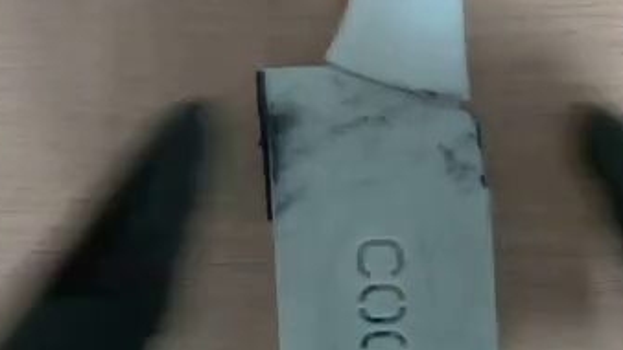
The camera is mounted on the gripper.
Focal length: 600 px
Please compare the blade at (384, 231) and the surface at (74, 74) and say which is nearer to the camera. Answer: the blade at (384, 231)
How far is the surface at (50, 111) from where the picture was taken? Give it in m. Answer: ~0.149 m
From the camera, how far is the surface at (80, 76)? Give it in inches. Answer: ~5.9 in
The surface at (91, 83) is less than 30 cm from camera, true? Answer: yes
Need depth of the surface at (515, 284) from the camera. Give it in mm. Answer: ~140 mm
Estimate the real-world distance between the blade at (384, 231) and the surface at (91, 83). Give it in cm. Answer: ~8.1 cm
